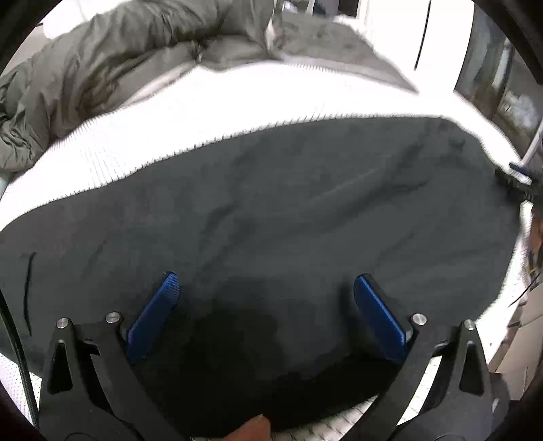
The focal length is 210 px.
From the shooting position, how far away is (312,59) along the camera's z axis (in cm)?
44.6

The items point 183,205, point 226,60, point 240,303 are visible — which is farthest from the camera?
point 226,60

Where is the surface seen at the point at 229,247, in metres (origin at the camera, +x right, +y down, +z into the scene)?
(-0.025, 0.017, 0.136)

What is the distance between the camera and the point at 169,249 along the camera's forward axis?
13.9 cm

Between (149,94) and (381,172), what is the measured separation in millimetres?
479

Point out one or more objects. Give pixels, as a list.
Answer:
- white quilted bed cover (204, 112)

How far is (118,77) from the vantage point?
29.7 cm

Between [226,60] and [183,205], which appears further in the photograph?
[226,60]

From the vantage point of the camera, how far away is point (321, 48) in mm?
449

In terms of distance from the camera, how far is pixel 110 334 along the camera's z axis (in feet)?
0.170

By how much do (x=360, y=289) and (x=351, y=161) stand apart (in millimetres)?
132

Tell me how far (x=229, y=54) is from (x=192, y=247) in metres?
0.532

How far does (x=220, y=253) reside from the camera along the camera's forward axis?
134 mm

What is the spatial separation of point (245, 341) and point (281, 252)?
5.9cm

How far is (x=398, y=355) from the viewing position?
2.06 inches

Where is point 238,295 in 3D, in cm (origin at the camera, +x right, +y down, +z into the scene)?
(-1.7, 4.3, 11.7)

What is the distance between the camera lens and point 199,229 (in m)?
0.147
